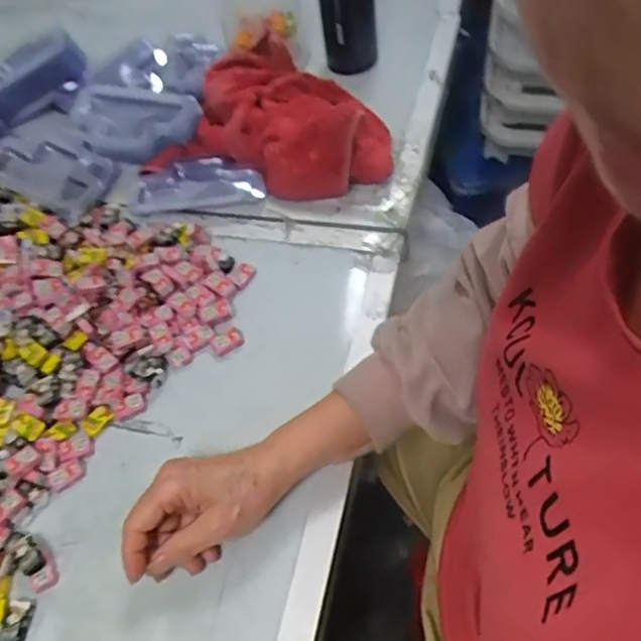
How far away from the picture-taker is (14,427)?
515 millimetres

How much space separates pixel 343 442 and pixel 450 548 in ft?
0.352

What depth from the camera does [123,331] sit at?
550 mm

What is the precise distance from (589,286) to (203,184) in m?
0.476

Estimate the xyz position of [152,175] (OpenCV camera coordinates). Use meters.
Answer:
(-0.177, -0.153, 0.668)

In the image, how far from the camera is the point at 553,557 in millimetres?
250

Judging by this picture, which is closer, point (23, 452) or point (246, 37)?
point (23, 452)

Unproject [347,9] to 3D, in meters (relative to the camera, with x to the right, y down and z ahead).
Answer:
(0.029, -0.335, 0.681)

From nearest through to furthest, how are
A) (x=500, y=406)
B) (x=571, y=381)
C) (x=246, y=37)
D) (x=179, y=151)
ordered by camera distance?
1. (x=571, y=381)
2. (x=500, y=406)
3. (x=179, y=151)
4. (x=246, y=37)

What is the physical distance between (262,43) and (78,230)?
0.280m

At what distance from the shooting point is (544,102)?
2.739 ft

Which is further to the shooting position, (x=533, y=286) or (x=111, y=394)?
(x=111, y=394)

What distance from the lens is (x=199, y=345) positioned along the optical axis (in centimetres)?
55.9

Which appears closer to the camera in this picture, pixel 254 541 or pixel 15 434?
pixel 254 541

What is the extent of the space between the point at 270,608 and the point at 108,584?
0.122 meters

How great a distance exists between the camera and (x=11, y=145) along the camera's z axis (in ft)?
2.271

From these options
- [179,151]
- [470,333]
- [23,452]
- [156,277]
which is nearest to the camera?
[470,333]

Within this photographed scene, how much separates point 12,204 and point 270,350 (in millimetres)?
318

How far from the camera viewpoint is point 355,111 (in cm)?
60.2

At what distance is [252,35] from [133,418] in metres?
0.526

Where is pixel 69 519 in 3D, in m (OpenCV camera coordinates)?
(-0.193, 0.153, 0.487)

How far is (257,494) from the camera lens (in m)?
0.434

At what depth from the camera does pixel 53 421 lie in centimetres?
52.8
